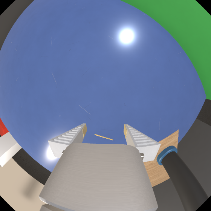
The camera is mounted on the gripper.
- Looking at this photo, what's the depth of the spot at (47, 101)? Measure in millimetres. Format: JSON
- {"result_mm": 195}
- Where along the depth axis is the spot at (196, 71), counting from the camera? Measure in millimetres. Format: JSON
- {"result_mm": 159}
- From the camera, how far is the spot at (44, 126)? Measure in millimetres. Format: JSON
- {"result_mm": 214}
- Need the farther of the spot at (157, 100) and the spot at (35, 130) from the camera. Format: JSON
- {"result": "spot at (35, 130)"}
